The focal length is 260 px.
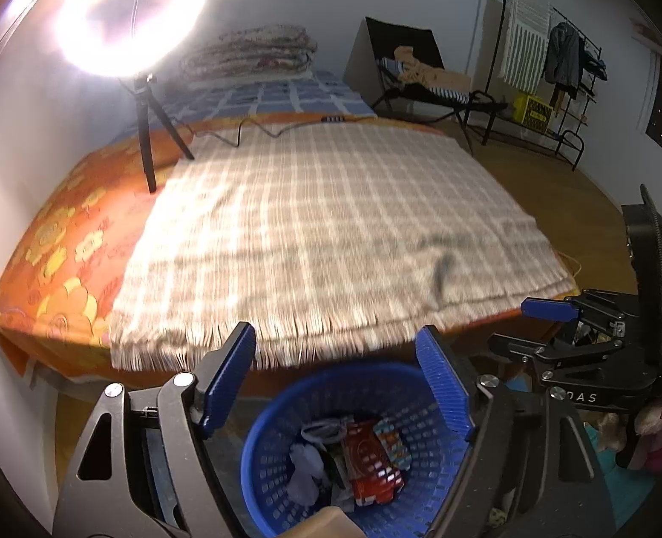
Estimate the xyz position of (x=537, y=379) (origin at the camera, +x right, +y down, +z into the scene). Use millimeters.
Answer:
(120, 66, 108)

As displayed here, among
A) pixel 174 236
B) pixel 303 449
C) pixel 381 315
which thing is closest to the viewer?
pixel 381 315

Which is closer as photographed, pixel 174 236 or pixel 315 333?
pixel 315 333

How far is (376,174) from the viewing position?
0.417 m

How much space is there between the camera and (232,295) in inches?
9.78

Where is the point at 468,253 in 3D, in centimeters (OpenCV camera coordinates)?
(18.3, -1.9, 31.7)

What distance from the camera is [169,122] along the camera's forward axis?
0.347 m

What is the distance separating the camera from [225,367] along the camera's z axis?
0.275 feet

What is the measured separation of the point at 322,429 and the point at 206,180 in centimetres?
45.8

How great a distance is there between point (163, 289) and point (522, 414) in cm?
30.6

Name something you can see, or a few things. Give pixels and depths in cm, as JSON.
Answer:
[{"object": "blue basket", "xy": [264, 436], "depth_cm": 22.1}, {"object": "blanket", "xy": [315, 228], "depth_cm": 31.6}]

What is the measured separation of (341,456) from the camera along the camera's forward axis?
1.165ft

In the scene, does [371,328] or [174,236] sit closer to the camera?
[371,328]

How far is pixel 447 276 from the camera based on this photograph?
288 mm

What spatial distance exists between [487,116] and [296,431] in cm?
261.2

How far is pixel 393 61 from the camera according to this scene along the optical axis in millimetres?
1187

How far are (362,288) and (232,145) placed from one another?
15.68 inches

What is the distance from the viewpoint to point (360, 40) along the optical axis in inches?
51.64
